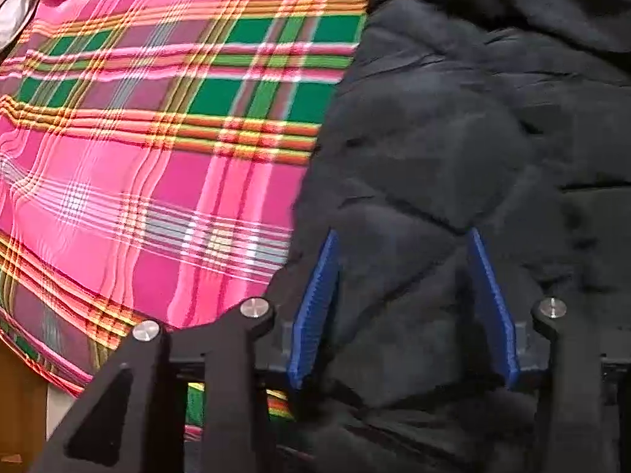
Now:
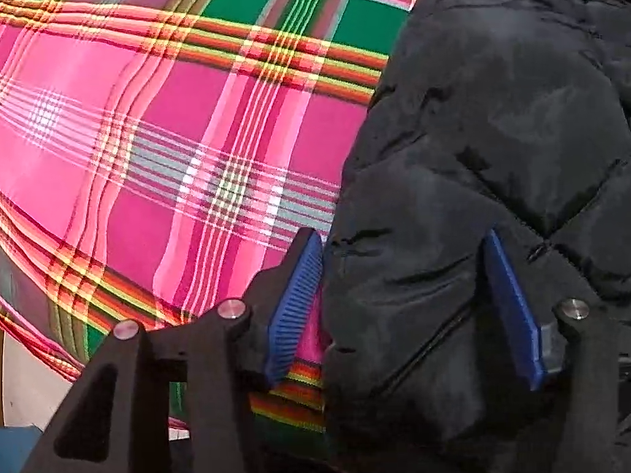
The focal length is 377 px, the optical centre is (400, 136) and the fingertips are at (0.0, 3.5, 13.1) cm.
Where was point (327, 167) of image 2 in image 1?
[287, 217]
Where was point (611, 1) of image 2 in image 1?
[514, 36]
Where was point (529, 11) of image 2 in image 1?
[433, 65]
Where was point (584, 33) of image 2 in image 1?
[483, 72]
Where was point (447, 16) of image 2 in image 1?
[361, 87]
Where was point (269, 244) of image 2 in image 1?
[251, 279]
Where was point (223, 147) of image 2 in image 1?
[212, 212]
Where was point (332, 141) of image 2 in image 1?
[290, 197]
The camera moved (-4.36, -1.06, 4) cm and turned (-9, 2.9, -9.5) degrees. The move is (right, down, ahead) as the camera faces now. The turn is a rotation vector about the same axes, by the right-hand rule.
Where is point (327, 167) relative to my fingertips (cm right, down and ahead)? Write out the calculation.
Match in image 1: (287, 217)
Lens distortion: too large to triangulate
Depth ≈ 15.4 cm
Right of the camera = (x − centre x) × depth ÷ focal length = (327 − 400) × 15.4 ÷ 377 = -3.0 cm
Down from the camera = (y − centre y) × depth ÷ focal length = (167 − 136) × 15.4 ÷ 377 = 1.3 cm
From the fingertips = (right, down, depth) − fingertips = (-3.0, 1.3, 15.4) − (0.0, 3.5, 13.1) = (-3.0, -2.2, 2.3) cm
If I closed now, would that point be between the fingertips? no
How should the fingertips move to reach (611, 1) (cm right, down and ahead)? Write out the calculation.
Match in image 1: (514, 36)
Lens distortion: too large to triangulate
Depth ≈ 16.6 cm
Right of the camera ≈ 11.0 cm
Down from the camera ≈ -7.1 cm
From the fingertips = (right, down, depth) − fingertips = (11.0, -7.1, 16.6) − (0.0, 3.5, 13.1) = (11.0, -10.6, 3.5) cm
If I closed now, would that point be between the fingertips? no
